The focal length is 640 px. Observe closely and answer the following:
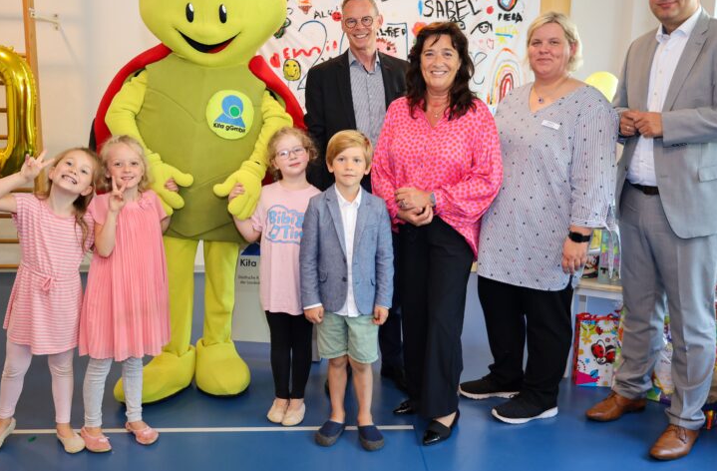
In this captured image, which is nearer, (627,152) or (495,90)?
(627,152)

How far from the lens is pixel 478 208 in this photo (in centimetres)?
227

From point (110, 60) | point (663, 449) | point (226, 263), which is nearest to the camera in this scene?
point (663, 449)

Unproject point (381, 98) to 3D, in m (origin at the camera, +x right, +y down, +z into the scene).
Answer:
(0.10, -0.58, 2.70)

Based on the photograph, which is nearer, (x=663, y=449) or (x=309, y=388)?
(x=663, y=449)

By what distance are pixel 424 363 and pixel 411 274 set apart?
33cm

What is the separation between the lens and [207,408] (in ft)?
8.64

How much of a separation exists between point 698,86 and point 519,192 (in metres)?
0.69

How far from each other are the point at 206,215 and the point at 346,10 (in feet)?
3.34

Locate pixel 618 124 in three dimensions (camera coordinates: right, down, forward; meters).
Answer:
(0.92, -0.40, 2.27)

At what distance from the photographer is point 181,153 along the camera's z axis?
100 inches

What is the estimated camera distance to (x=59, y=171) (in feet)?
6.84

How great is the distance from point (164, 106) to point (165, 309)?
2.68 feet

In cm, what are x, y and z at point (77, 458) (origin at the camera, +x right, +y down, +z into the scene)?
(-98, 77, 225)

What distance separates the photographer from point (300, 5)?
437cm

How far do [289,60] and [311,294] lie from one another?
2672mm

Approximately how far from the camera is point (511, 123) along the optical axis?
7.77ft

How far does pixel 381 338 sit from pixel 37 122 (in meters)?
2.49

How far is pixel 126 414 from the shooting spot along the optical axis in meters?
2.50

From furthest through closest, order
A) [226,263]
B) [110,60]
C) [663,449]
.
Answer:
[110,60], [226,263], [663,449]

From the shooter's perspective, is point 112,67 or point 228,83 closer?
point 228,83

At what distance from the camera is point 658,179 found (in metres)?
2.23

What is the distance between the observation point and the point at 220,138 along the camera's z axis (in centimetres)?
256
